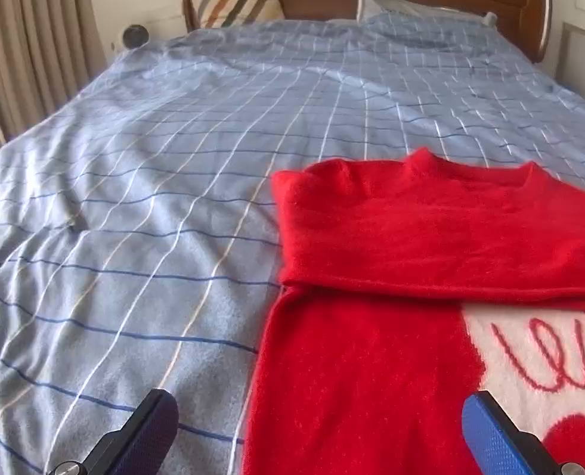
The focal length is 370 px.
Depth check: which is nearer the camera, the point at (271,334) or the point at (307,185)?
the point at (271,334)
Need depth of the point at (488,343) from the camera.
~7.0 inches
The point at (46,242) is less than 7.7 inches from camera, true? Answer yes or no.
no
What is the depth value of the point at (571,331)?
~6.9 inches
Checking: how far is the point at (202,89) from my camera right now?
~27.3 inches
